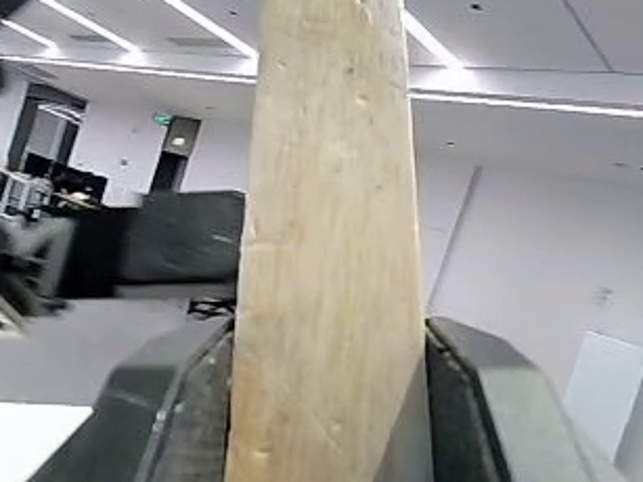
Q1. How far from the spot at pixel (183, 468) is the spot at pixel (348, 162) in centimeters?
A1. Best guess: 6 centimeters.

Q2. From this vantage point, how far off is the spot at pixel (141, 263) in centimeters?
A2. That's 16 centimeters.

Q3. From where this photo was taken, how far away is the spot at pixel (250, 336) in centimeters?
A3. I'd say 9 centimeters.

Q4. The spot at pixel (348, 162) — depth in centimeters?
A4. Looks like 10 centimeters.

Q5. Looking from the camera, how much further away is the spot at pixel (141, 227) than the spot at pixel (237, 474) in centimeters?
A5. 8 centimeters behind.

Q6. distance from camera to the spot at pixel (183, 468) in centimeters?
A6. The spot at pixel (183, 468) sits about 7 centimeters away.

Q7. What's the length of the vector from the spot at pixel (141, 227) to the spot at pixel (250, 336) in centimeters?
A7. My estimate is 8 centimeters.

Q8. What distance is the spot at pixel (394, 430) from the camera at in centimeters?
A8. Maybe 8 centimeters.

